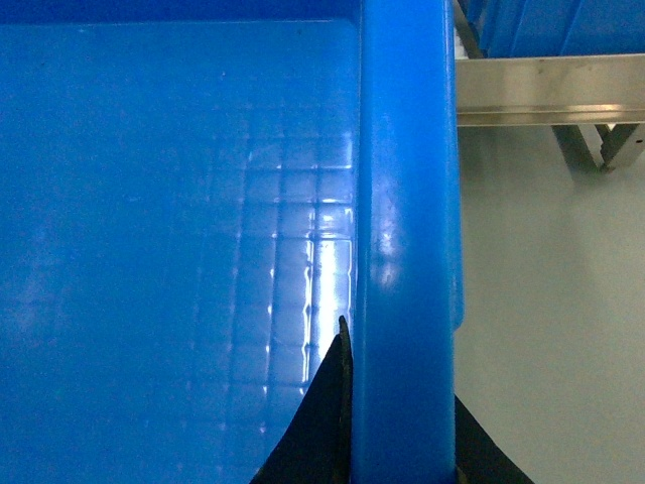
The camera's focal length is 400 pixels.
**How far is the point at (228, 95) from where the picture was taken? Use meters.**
0.263 m

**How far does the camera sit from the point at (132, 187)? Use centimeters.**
24.9 cm

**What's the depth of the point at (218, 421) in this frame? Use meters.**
0.211 m

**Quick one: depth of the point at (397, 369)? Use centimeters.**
6.5 cm

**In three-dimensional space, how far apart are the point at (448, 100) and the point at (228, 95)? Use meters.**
0.221 m

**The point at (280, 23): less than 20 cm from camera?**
nope

